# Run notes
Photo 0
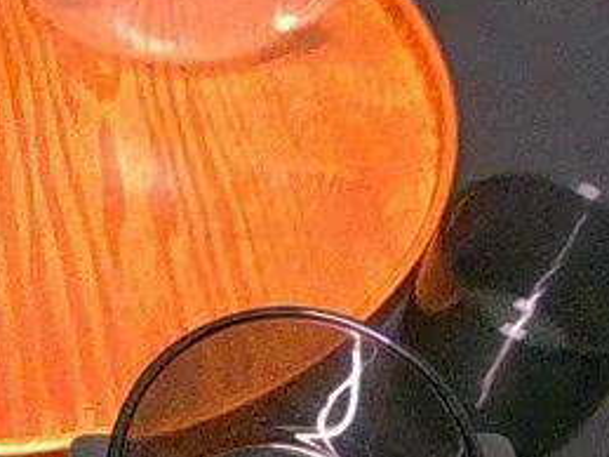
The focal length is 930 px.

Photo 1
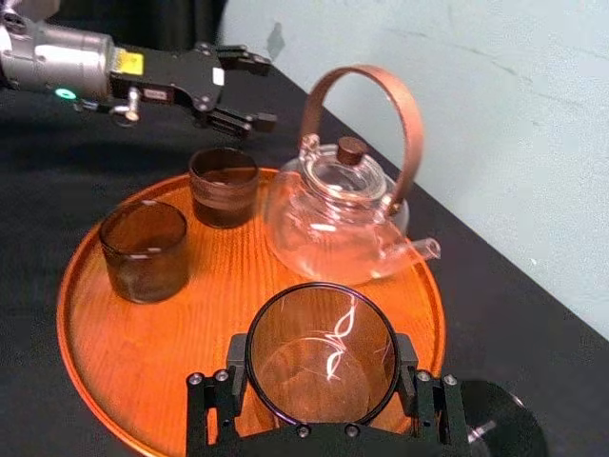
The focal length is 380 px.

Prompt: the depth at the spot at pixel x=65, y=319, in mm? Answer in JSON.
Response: {"result_mm": 279}

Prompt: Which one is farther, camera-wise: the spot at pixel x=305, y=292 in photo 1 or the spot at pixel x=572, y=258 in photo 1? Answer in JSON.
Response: {"result": "spot at pixel x=572, y=258 in photo 1"}

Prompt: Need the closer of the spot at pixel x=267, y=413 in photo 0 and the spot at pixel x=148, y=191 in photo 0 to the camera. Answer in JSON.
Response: {"result": "spot at pixel x=267, y=413 in photo 0"}

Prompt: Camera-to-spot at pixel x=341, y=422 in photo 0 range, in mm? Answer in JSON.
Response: {"result_mm": 201}

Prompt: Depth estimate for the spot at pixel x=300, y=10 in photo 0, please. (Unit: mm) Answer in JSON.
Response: {"result_mm": 354}

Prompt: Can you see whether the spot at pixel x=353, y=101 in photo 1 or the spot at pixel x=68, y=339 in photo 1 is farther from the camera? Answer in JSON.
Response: {"result": "spot at pixel x=353, y=101 in photo 1"}

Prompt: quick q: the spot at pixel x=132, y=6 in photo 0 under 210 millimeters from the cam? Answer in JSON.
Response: {"result": false}

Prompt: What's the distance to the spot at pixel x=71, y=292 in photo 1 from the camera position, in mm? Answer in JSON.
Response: {"result_mm": 303}

